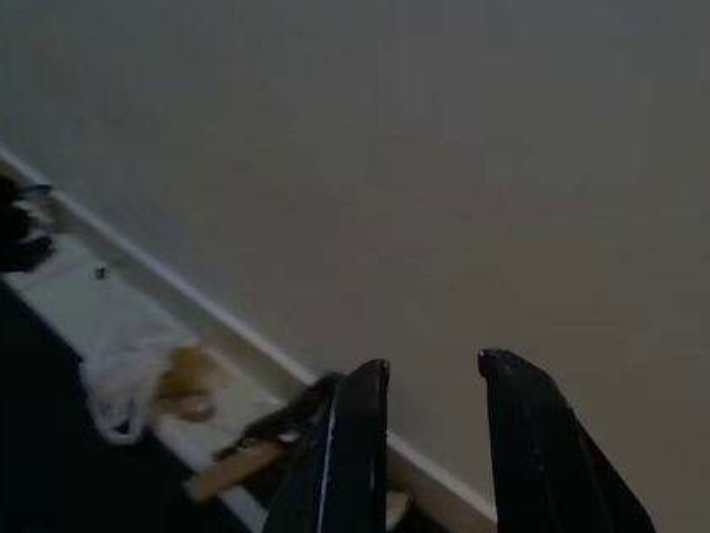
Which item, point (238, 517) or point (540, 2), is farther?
point (238, 517)

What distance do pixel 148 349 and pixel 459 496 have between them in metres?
0.462

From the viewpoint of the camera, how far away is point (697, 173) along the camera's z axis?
402 mm

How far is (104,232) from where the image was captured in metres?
1.085

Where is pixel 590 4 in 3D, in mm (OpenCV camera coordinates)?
(141, -157, 400)

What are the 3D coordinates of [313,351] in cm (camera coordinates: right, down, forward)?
(-5.1, 10.3, 83.5)

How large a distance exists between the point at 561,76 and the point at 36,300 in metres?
0.912

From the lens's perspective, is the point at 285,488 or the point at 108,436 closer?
the point at 285,488

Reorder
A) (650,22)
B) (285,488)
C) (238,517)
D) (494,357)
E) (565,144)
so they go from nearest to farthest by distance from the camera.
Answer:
(285,488), (494,357), (650,22), (565,144), (238,517)

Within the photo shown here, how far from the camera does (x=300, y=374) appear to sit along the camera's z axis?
0.870 metres

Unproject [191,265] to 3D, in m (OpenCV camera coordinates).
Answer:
(-0.227, -0.001, 0.953)

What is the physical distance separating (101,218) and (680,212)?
2.998ft

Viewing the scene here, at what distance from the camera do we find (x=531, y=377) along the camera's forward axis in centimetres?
9.5

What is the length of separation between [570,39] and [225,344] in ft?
2.214

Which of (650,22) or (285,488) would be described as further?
(650,22)

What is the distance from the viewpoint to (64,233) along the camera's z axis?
119.0cm

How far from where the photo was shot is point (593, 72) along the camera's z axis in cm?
41.8

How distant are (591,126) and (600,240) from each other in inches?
3.28

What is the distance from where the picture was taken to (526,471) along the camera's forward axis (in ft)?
0.272

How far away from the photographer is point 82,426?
90.0 cm

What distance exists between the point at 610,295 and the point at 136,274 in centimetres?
77.7

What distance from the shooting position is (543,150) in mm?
471

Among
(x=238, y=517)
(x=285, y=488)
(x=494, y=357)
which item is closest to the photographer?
(x=285, y=488)
